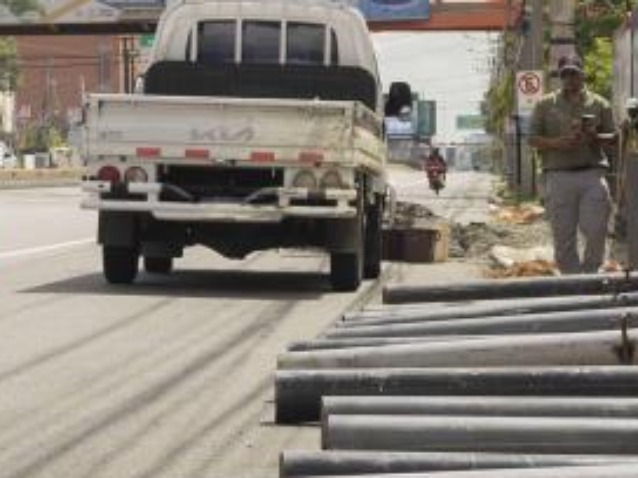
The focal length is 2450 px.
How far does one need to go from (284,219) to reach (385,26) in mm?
58899

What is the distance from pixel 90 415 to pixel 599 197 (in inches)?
316

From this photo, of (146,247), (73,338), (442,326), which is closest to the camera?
(442,326)

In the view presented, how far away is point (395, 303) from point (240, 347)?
1.00 metres

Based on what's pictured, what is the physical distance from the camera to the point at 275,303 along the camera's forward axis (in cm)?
1719

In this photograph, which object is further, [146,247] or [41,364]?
[146,247]

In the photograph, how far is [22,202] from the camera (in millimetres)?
48834

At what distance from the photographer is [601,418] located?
703cm

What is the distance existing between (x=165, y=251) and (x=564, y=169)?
4.30 m

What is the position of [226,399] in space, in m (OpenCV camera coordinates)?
(-0.39, 0.68, 10.49)

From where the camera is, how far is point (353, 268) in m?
19.0

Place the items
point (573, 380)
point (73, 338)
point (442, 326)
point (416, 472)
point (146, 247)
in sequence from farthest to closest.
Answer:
1. point (146, 247)
2. point (73, 338)
3. point (442, 326)
4. point (573, 380)
5. point (416, 472)

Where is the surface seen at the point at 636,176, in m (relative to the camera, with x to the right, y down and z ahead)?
(2.10, -0.41, 16.11)

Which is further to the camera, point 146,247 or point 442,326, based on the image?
point 146,247

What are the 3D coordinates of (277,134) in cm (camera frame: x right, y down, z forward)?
(-31, -78, 1849)

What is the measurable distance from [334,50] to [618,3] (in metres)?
42.2

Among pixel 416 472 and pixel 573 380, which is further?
pixel 573 380

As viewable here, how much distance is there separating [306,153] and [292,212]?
479 millimetres

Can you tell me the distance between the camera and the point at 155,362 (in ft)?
39.9

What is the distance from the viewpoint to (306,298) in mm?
17884

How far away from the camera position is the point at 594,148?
17078 mm

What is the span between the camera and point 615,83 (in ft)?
137

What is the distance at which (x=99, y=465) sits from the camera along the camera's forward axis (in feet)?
27.2
